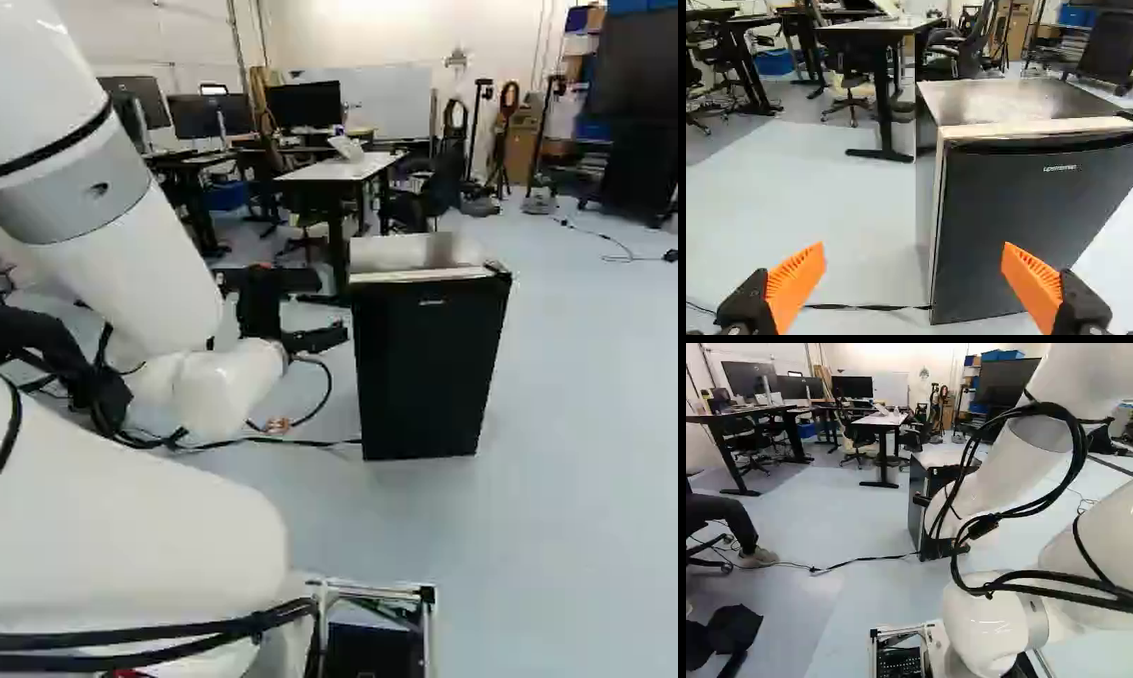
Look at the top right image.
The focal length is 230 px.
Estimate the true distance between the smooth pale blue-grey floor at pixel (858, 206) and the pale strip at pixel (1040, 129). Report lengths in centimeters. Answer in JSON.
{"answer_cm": 117.0}
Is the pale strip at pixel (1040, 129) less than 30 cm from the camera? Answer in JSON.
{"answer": false}
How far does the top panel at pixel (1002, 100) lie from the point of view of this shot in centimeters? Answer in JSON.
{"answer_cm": 59.4}
